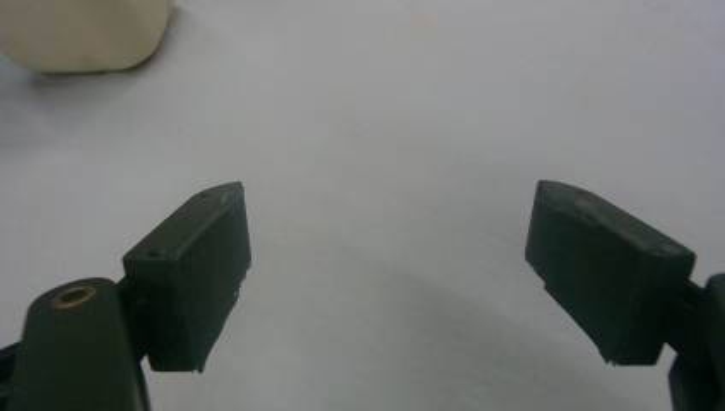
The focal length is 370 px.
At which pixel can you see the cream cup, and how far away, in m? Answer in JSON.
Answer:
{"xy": [81, 35], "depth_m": 0.186}

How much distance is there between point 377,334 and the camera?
13.0cm

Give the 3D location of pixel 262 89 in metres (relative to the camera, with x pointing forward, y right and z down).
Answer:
(0.199, -0.053, -0.062)

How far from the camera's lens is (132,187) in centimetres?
16.8

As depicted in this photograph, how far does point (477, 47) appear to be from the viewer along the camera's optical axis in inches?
8.24

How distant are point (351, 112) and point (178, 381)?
0.444 ft

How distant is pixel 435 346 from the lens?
4.99 inches

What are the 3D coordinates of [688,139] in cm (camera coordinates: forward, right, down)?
(16.8, 14.8, -3.0)

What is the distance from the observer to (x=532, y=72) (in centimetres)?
19.7

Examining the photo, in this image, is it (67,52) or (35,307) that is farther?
(67,52)

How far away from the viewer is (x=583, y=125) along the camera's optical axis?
0.176 m

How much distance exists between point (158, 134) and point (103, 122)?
1.31 inches

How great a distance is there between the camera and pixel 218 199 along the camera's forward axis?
0.293 feet

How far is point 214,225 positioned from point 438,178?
0.351ft

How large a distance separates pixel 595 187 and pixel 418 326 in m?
0.098

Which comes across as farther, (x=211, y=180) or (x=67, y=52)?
(x=67, y=52)

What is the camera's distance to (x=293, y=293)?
0.455 ft

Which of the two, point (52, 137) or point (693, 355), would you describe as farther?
point (52, 137)
